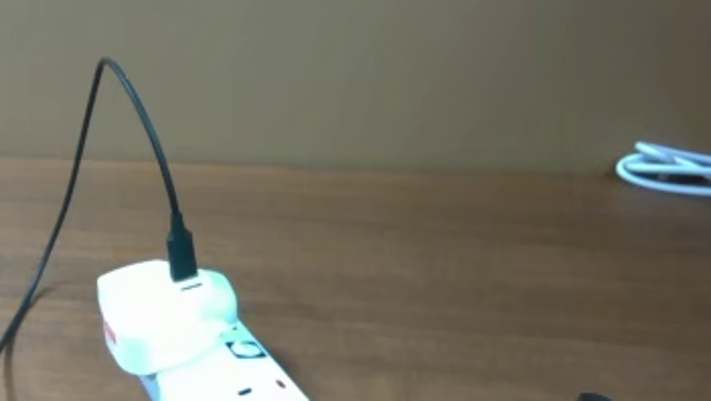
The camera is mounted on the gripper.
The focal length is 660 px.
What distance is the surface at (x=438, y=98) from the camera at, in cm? ~63.2 centimetres
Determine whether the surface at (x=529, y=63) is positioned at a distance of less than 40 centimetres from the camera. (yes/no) no
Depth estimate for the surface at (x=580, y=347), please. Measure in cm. ~43.0 centimetres
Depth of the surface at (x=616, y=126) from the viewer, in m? ~0.658 metres
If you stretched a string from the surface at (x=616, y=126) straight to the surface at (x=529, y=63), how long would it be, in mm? ~107 millimetres
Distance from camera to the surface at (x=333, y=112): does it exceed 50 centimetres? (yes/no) yes
